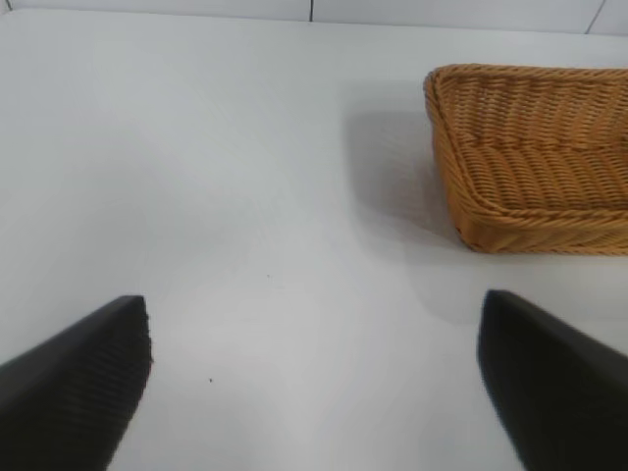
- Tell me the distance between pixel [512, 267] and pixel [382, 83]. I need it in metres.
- 0.273 meters
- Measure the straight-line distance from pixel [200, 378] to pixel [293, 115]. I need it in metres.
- 0.303 meters
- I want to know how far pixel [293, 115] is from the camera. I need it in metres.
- 0.557 meters
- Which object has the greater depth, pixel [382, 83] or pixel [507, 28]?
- pixel [507, 28]
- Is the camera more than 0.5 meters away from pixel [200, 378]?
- no
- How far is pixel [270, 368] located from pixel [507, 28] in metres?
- 0.576 meters
